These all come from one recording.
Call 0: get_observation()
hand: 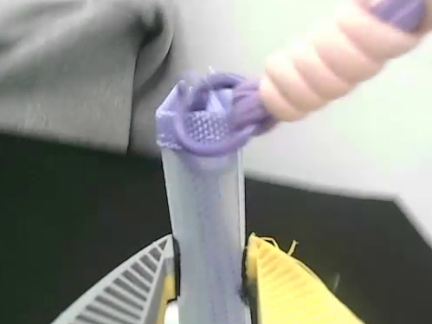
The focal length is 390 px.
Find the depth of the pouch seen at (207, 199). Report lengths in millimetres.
139
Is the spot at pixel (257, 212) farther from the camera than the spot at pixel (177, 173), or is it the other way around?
spot at pixel (257, 212)
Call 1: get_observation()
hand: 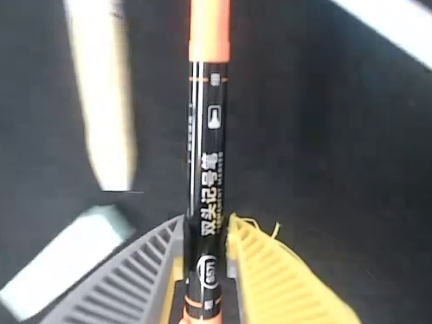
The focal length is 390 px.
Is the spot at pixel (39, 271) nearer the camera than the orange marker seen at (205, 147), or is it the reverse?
orange marker seen at (205, 147)
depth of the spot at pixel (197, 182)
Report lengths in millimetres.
120
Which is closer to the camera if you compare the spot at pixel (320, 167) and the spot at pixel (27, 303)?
spot at pixel (320, 167)
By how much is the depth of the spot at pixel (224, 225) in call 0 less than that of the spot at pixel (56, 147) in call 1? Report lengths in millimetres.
32
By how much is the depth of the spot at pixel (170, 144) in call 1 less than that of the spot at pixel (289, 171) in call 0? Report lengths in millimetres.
722
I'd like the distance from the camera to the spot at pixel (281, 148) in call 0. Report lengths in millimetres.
915
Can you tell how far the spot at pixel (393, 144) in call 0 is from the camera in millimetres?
688
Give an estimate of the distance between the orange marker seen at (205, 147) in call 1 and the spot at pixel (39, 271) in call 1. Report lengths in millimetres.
118
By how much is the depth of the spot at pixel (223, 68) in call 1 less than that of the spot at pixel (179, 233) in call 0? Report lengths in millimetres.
32
